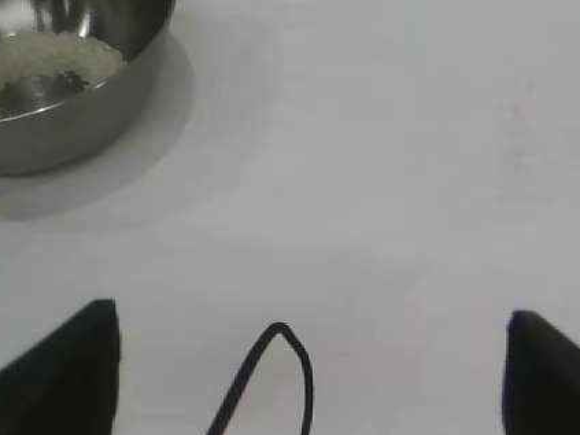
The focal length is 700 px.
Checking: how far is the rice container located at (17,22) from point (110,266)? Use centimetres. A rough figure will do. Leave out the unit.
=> 21
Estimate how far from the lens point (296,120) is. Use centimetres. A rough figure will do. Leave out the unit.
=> 47
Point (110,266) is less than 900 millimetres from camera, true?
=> yep
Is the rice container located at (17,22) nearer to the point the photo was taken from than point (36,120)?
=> nope
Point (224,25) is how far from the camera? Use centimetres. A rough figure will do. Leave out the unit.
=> 54
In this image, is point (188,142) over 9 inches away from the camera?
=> yep
